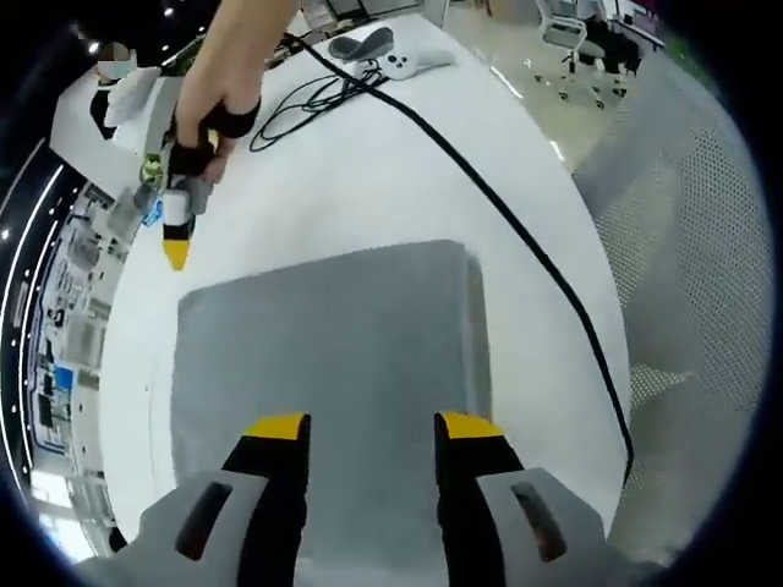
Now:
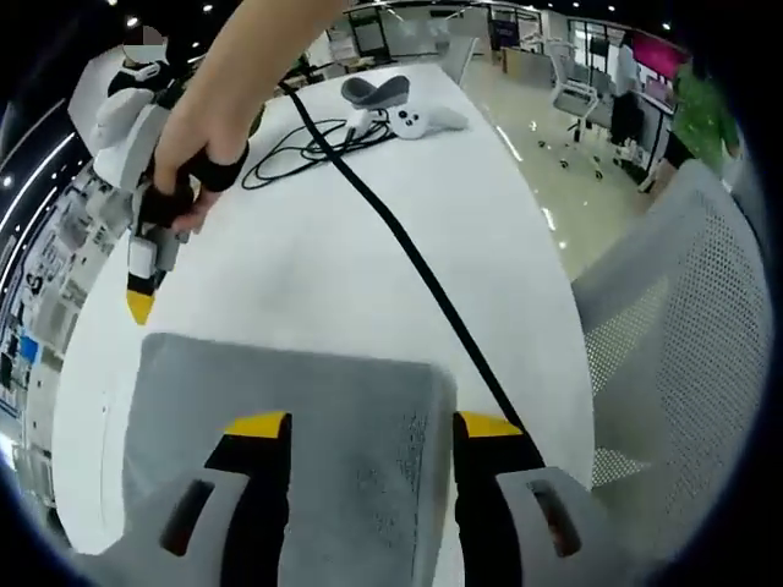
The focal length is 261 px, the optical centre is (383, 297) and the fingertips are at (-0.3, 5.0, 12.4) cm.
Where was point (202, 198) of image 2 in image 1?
[223, 145]
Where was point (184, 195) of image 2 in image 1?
[205, 148]
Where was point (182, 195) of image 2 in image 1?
[204, 148]
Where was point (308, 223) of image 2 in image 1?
[320, 161]
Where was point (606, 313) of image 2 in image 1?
[606, 195]
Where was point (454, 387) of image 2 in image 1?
[479, 267]
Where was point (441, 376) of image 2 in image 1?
[466, 255]
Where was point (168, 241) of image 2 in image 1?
[197, 188]
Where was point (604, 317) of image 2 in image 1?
[607, 200]
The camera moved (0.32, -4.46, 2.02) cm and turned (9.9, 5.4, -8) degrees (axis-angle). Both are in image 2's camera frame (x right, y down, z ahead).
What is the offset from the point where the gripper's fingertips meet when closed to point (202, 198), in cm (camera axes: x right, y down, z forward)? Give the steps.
Same point in image 1: (223, 145)
Lens distortion: too large to triangulate
Depth by eye ≈ 15.3 cm
Right of the camera ≈ -13.9 cm
Down from the camera ≈ -7.6 cm
From the fingertips = (right, down, depth) - fingertips = (-13.9, -7.6, 15.3) - (-0.3, 5.0, 12.4) = (-13.6, -12.6, 2.9) cm
Is that point where the fingertips would close? no
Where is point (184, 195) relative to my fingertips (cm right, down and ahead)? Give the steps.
Same point in image 1: (205, 148)
Lens distortion: too large to triangulate
Depth by eye ≈ 14.3 cm
Right of the camera ≈ -15.2 cm
Down from the camera ≈ -7.8 cm
From the fingertips = (right, down, depth) - fingertips = (-15.2, -7.8, 14.3) - (-0.3, 5.0, 12.4) = (-14.9, -12.8, 1.9) cm
Is that point where the fingertips would close? no
